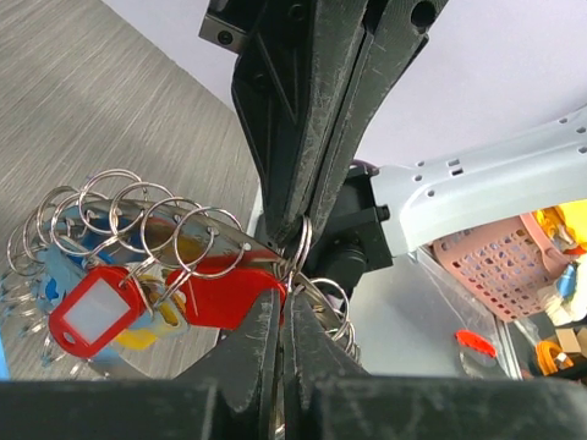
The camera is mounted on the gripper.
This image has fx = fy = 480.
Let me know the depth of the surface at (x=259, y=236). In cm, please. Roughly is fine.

52cm

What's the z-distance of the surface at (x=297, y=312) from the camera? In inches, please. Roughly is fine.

5in

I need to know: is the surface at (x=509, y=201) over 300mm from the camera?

yes

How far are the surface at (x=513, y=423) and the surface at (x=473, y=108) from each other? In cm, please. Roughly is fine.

69cm

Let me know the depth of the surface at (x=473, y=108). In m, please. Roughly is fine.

0.66m

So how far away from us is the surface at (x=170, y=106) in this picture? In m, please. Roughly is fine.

0.54m

